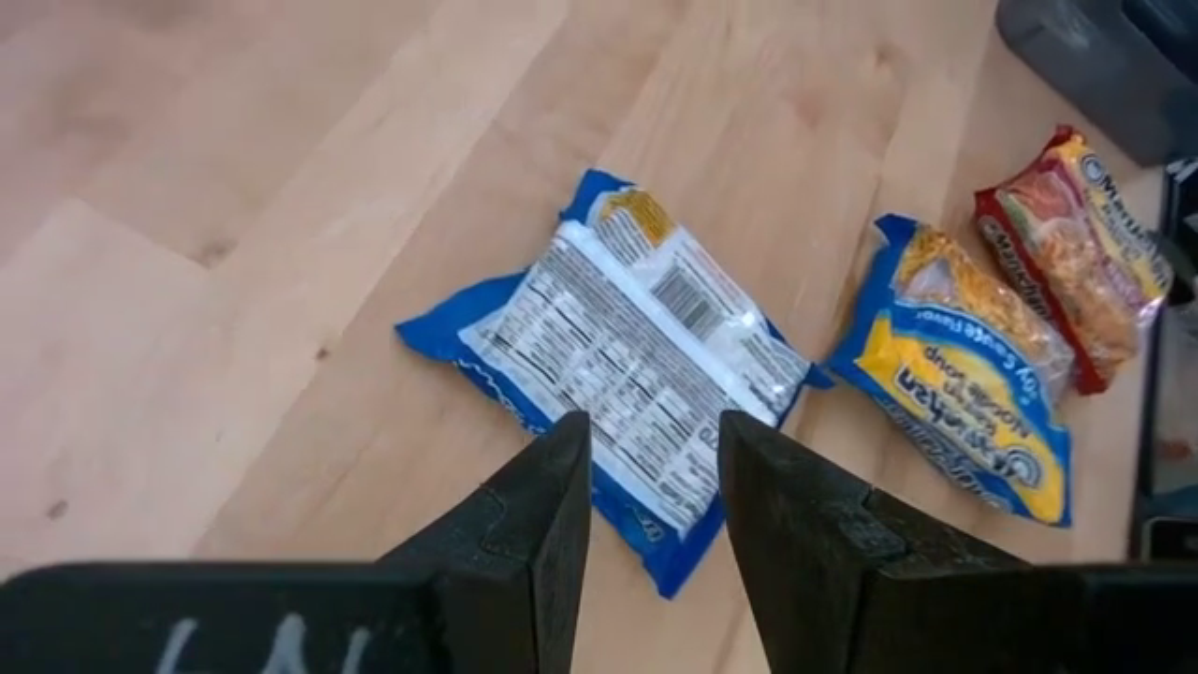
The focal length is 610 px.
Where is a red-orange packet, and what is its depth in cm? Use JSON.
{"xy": [1086, 246], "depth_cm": 33.2}
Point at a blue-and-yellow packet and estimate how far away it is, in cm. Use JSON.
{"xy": [964, 377], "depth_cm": 27.8}
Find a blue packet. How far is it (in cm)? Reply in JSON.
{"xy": [628, 366], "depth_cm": 21.7}
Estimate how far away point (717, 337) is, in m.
0.232
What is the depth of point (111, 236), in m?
0.192
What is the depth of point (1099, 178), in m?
0.355
